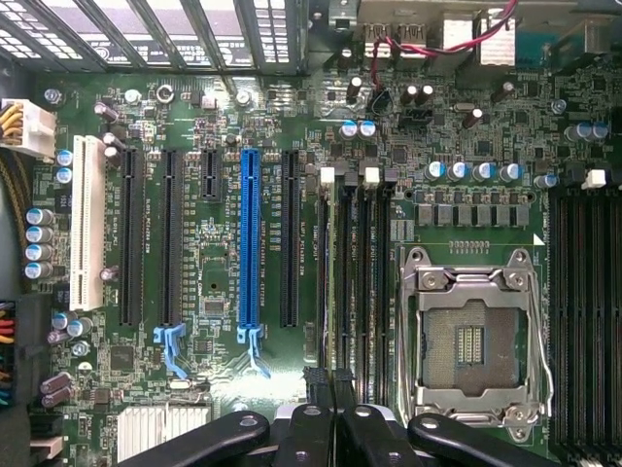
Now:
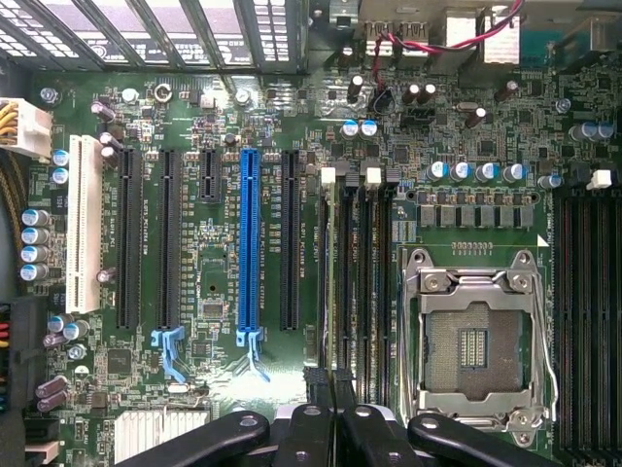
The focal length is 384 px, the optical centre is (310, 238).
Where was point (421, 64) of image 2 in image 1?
[419, 66]
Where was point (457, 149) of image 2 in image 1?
[454, 149]
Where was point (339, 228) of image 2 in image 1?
[338, 227]
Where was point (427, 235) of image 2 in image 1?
[424, 234]
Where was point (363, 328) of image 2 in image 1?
[362, 325]
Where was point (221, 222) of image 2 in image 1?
[222, 221]
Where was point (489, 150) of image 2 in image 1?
[485, 150]
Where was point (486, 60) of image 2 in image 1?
[482, 62]
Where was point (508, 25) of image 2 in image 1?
[504, 28]
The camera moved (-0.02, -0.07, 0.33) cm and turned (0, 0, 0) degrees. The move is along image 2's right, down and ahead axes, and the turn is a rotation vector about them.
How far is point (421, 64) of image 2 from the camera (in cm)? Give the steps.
In image 1: (419, 66)
Lens distortion: small
With the camera's turn undone = (419, 66) rotated by (0, 0, 0) degrees = (419, 66)
Shift in x = 419 - 421 = -2 px, too small to triangulate
Depth by eye ≈ 19.9 cm
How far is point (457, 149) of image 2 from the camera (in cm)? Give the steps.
In image 1: (454, 149)
Lens distortion: small
With the camera's turn undone = (454, 149) rotated by (0, 0, 0) degrees = (454, 149)
Shift in x = 454 - 457 = -3 px, too small to triangulate
Depth by eye ≈ 20.4 cm
